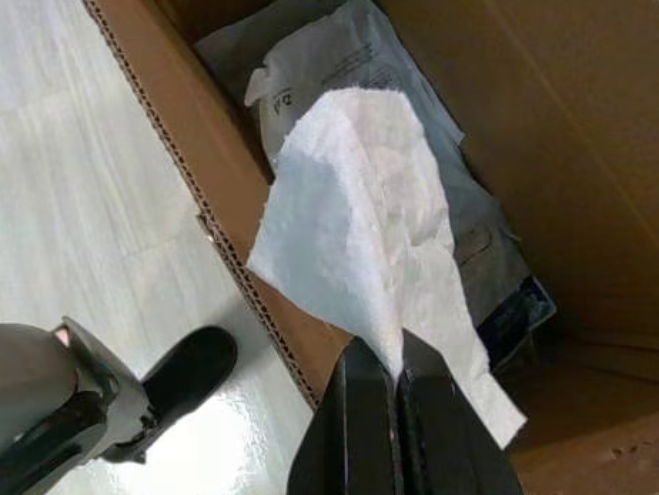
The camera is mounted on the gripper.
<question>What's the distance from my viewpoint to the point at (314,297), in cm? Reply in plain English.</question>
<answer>It's roughly 10.1 cm from the lens.</answer>
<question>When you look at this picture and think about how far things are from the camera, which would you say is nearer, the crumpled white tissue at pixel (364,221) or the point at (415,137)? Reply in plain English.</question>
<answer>Going with the crumpled white tissue at pixel (364,221).</answer>
